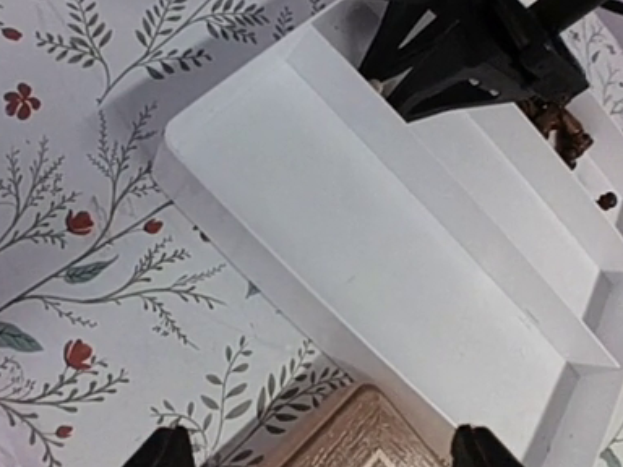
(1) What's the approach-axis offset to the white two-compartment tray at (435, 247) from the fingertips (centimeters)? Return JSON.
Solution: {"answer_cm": 17.9}
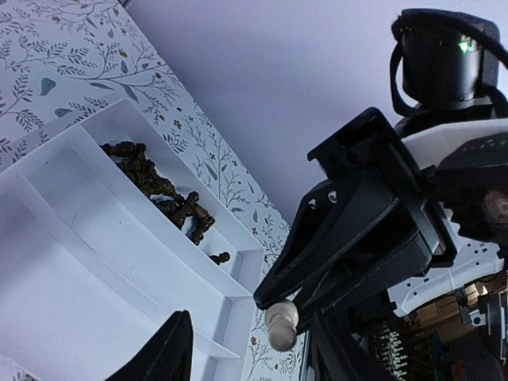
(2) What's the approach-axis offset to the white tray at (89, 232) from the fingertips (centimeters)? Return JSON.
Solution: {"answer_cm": 10.6}
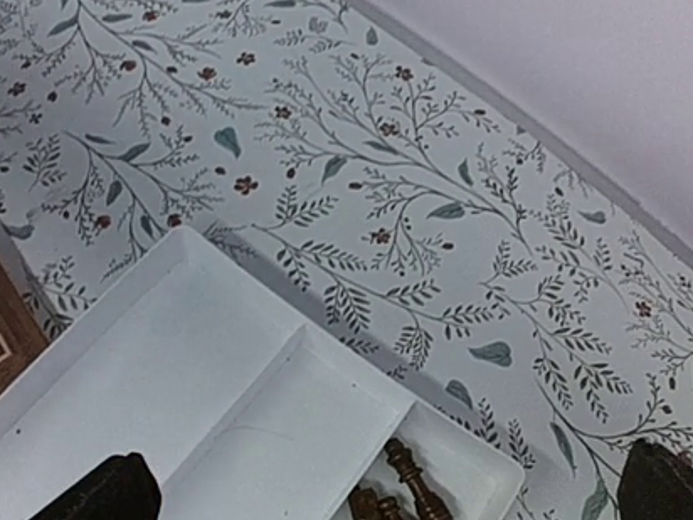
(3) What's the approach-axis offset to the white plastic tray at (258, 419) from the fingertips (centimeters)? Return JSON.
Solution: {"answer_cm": 17.3}
